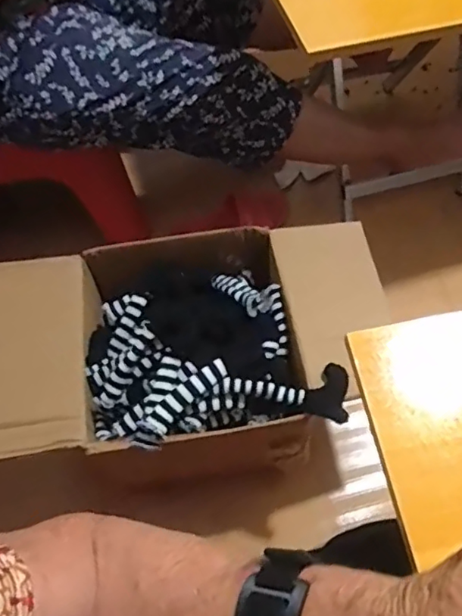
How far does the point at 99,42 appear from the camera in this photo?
31.34 inches

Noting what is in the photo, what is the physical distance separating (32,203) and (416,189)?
74.6cm

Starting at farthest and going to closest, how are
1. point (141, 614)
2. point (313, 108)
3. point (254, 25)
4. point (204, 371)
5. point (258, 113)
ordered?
point (254, 25) > point (313, 108) > point (258, 113) > point (204, 371) > point (141, 614)

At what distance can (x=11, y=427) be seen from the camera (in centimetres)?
67.3

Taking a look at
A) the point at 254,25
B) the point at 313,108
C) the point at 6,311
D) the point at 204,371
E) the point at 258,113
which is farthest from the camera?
the point at 254,25

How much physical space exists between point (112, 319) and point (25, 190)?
0.284 metres

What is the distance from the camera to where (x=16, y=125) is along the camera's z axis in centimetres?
80.5

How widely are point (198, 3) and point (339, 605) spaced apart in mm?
1032

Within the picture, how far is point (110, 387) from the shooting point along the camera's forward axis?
0.708 m

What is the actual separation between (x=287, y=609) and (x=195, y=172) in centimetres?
101.5

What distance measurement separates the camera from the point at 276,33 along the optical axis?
3.801 ft

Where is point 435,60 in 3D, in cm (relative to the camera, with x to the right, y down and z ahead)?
(50.3, -60.7, 131.8)

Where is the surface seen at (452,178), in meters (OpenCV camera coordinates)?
(0.472, -0.274, 1.133)

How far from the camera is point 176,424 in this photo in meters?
0.665

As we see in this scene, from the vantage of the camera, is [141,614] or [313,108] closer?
[141,614]

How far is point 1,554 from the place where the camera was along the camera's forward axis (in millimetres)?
269

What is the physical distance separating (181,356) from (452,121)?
28.26 inches

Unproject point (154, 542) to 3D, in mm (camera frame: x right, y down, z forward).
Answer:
(-41, 130, 310)

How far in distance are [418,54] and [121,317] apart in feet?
2.973

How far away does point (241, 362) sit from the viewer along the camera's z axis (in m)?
0.677

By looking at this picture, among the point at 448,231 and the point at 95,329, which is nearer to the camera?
the point at 95,329

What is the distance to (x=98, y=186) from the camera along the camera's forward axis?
106.8 cm

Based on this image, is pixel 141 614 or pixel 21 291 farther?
pixel 21 291
